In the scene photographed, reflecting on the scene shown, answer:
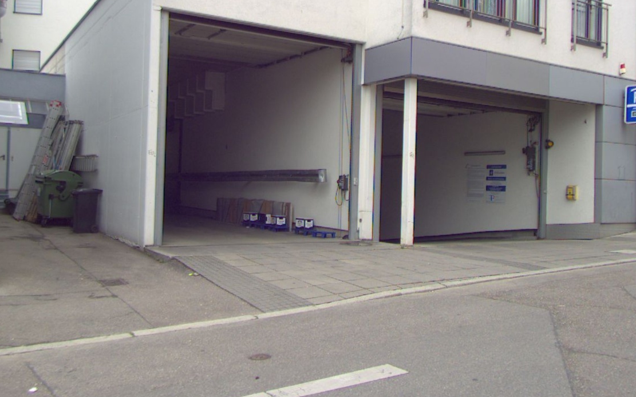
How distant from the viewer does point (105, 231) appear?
42.1 feet

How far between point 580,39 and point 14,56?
24.6 m

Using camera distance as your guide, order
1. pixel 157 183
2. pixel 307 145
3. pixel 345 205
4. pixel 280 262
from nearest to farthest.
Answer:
1. pixel 280 262
2. pixel 157 183
3. pixel 345 205
4. pixel 307 145

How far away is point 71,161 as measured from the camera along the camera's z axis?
15.8 m

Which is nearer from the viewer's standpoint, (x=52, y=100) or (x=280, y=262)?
(x=280, y=262)

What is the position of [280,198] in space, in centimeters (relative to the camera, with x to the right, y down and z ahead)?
(-111, 1, 1637)

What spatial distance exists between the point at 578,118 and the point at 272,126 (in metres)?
8.61

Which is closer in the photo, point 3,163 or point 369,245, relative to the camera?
point 369,245

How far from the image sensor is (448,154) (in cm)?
2047

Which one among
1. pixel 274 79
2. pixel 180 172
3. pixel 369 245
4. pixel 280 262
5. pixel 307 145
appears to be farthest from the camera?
pixel 180 172

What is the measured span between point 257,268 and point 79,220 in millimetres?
6522

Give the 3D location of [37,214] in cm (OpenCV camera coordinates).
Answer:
(-790, 44, 1515)

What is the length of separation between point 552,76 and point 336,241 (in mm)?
7190

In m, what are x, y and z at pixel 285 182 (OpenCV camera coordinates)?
(-0.97, -0.44, 16.26)

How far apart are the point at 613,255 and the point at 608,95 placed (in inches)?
268

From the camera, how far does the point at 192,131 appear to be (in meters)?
22.1

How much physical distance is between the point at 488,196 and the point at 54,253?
1390cm

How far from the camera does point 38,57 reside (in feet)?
87.2

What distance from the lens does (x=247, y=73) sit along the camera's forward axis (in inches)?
720

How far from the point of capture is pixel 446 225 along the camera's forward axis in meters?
20.5

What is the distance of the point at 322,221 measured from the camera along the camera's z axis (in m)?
14.7

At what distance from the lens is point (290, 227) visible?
15754 millimetres

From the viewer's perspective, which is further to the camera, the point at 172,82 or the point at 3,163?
the point at 172,82
